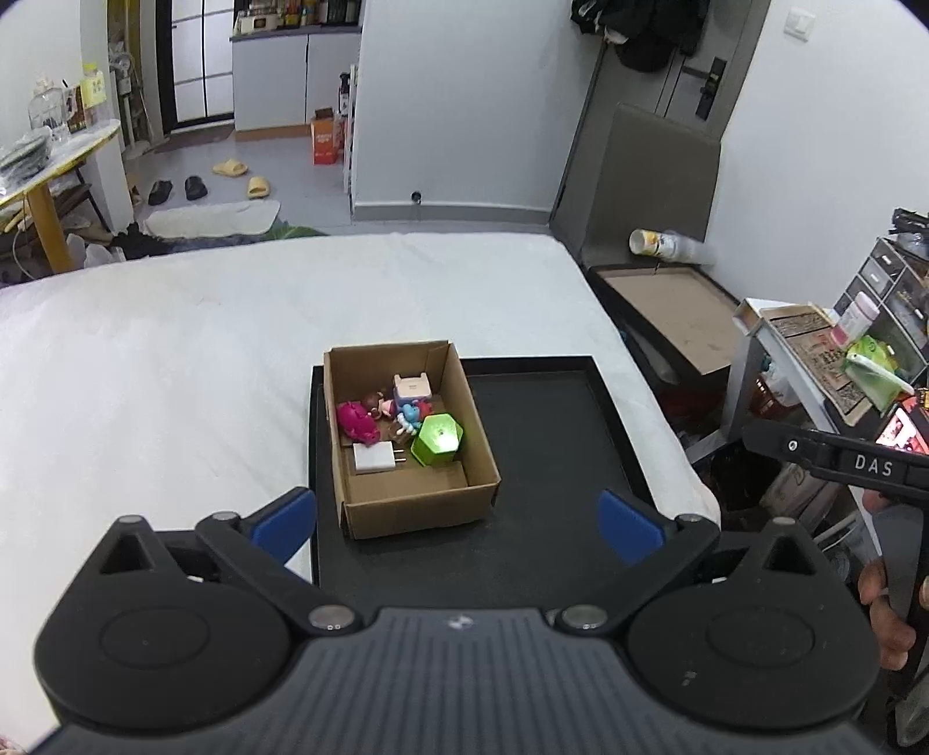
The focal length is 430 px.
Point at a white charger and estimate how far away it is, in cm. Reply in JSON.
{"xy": [373, 457], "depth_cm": 47.7}
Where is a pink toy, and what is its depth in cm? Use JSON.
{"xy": [356, 419], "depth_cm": 48.0}
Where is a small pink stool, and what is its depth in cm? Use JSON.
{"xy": [411, 387], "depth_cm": 51.5}
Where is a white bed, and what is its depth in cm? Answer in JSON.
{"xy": [174, 348], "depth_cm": 56.5}
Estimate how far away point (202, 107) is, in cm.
221.2
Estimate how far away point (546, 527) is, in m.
0.479
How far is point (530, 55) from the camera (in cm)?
125.3
